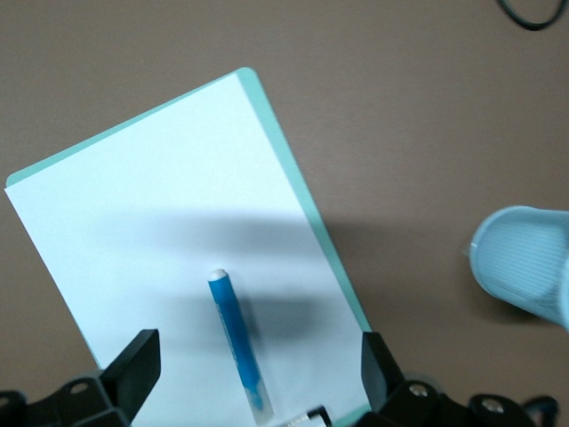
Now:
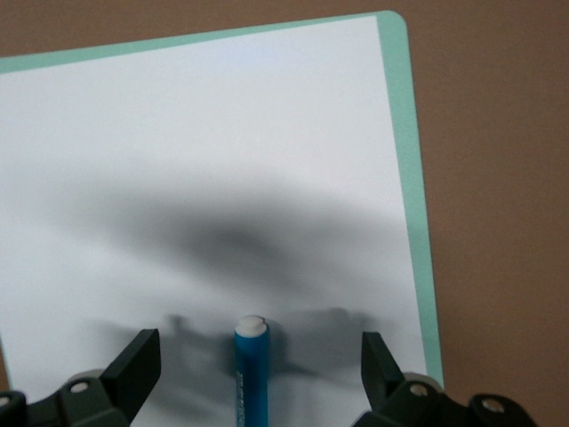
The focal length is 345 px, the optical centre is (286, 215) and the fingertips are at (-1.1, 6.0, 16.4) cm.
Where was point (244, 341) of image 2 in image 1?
[213, 283]
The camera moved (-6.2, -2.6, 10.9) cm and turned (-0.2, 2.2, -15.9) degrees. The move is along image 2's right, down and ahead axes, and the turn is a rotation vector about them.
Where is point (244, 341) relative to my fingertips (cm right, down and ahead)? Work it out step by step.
In image 1: (213, 283)
Lens distortion: small
Without the rotation = (213, 283) rotated by (0.2, -2.2, 15.9) degrees = (183, 258)
Parallax in y = 258 - 341 = -83 px
Pixels from centre = 258 - 215 = 43 px
Depth = (focal length × move down - pixels from centre × move ahead) / parallax = (345 × (-2.6) - 43 × 10.9) / (-83) = (-897 - 468.7) / (-83) = -1365.7 / (-83) = 16.5 cm
Right of the camera = (x - centre x) × depth / focal length = (244 - 286) × 16.5 / 345 = -2.0 cm
Down from the camera = (y - centre y) × depth / focal length = (341 - 215) × 16.5 / 345 = 6.0 cm
From the fingertips = (right, down, depth) - fingertips = (-2.0, 6.0, 16.5) - (-1.1, 6.0, 16.4) = (-0.9, 0.0, 0.1) cm
Would closing now pinch that exact spot? yes
